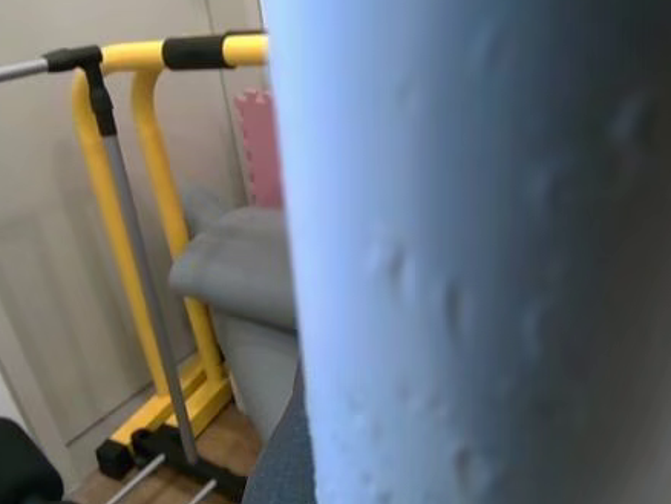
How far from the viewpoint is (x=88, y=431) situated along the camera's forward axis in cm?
116.9

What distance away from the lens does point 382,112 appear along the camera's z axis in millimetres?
48

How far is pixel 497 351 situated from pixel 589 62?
2.3 cm

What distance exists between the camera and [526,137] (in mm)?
45

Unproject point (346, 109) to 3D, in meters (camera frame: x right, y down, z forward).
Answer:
(0.001, -0.012, 0.050)

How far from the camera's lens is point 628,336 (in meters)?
0.05

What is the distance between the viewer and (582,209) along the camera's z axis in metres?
0.04

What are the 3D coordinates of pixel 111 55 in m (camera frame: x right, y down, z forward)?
(-0.296, -0.260, 0.823)

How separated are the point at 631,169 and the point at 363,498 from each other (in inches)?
1.49

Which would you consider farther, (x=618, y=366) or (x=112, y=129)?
(x=112, y=129)

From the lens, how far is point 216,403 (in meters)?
1.19

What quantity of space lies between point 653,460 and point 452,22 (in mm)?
41

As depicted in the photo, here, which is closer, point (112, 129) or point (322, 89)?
point (322, 89)

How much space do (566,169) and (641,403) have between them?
2.2 centimetres

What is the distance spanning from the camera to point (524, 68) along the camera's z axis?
0.04 m

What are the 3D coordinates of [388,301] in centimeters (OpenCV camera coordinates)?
(0.4, 0.4, 5.1)

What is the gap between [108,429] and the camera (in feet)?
3.94

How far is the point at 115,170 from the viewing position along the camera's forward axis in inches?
33.01

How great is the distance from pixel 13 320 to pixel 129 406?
1.023ft

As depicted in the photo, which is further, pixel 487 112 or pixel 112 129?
pixel 112 129
